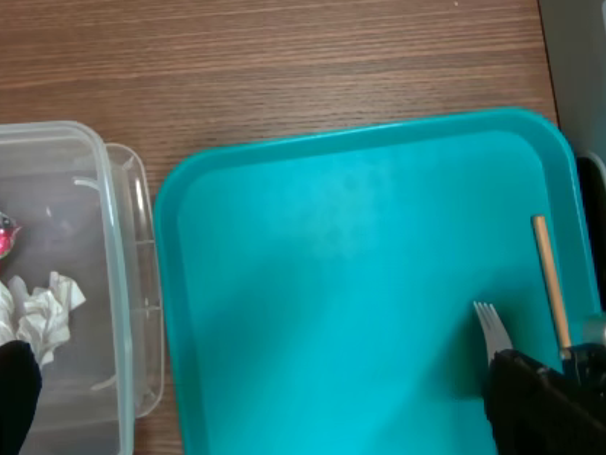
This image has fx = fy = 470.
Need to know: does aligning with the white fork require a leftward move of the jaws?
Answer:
no
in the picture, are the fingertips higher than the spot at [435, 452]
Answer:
yes
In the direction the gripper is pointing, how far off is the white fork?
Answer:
0.189 m
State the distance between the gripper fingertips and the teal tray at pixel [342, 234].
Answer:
0.254 m
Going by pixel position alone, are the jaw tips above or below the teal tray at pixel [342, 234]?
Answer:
below
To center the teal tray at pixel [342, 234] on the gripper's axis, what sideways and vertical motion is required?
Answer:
0.057 m to the right, 0.101 m down
